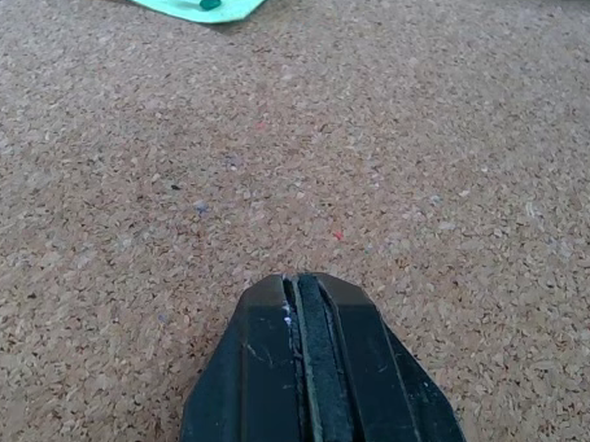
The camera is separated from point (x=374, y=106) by 15.7 cm.
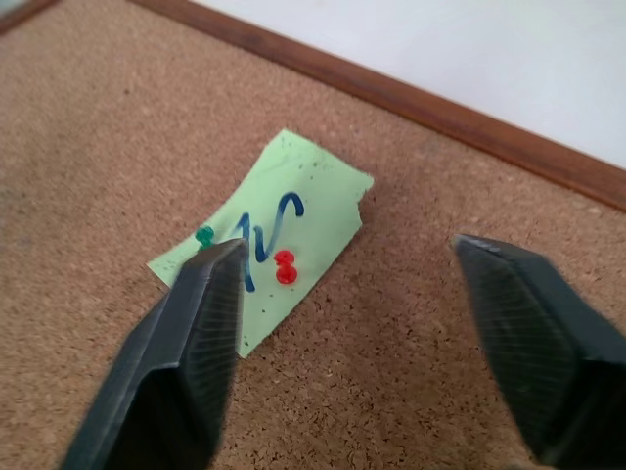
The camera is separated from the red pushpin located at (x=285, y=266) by 13.4 cm.
